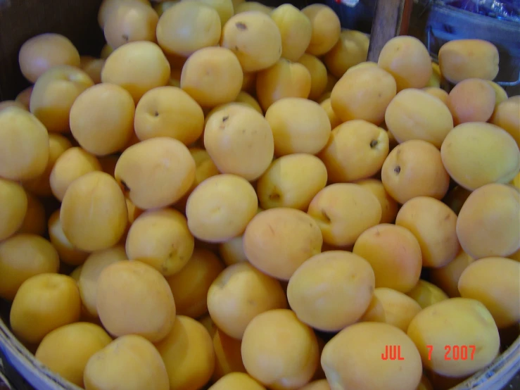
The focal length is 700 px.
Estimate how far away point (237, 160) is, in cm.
43.9
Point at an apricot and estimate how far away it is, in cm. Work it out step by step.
Pixel: (455, 335)
Edges: (407, 331), (499, 341)
Size in pixels = √((499 - 407)² + (341 - 331)²) = 93 px
True size ≈ 5.0 cm
Depth = focal length × true size / size in pixels = 700 × 5.0 / 93 = 37.6 cm
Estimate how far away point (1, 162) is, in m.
0.447
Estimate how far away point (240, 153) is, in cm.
43.6
